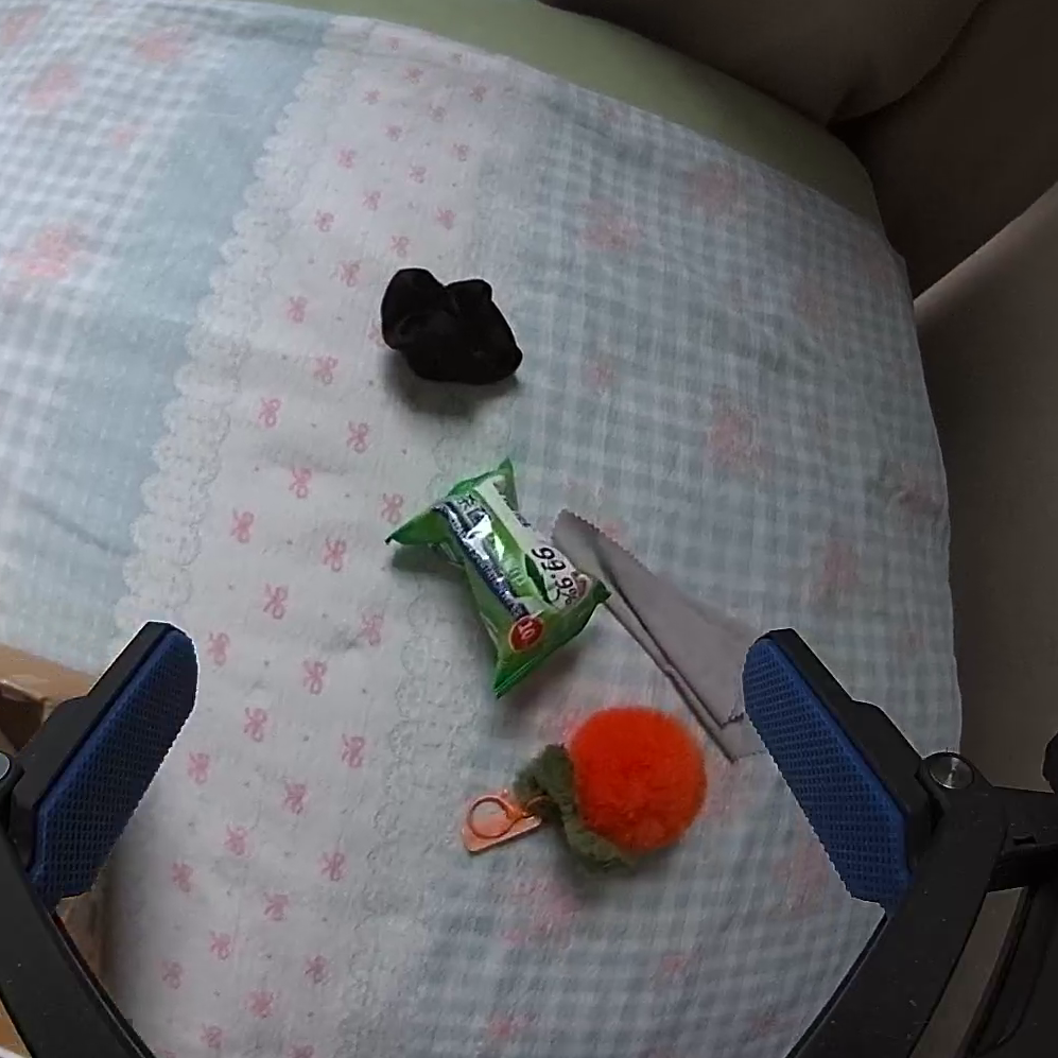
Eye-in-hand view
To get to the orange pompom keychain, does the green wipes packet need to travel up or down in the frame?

down

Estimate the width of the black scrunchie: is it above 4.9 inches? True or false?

false

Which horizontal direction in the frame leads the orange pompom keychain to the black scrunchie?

left

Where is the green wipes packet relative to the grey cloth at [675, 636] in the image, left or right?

left

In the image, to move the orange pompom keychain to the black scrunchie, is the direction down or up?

up

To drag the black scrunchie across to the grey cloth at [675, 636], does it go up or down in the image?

down

